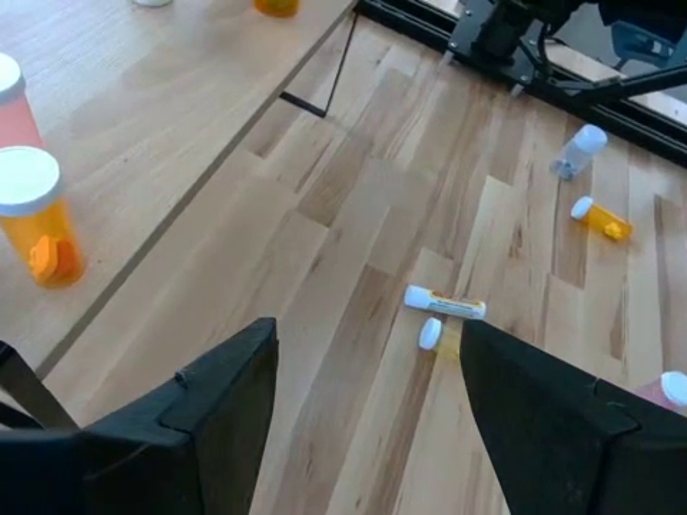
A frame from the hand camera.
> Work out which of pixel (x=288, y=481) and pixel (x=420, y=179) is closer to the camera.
Pixel (x=288, y=481).
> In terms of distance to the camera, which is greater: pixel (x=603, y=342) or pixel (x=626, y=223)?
Pixel (x=626, y=223).
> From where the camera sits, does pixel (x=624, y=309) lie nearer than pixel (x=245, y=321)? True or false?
False.
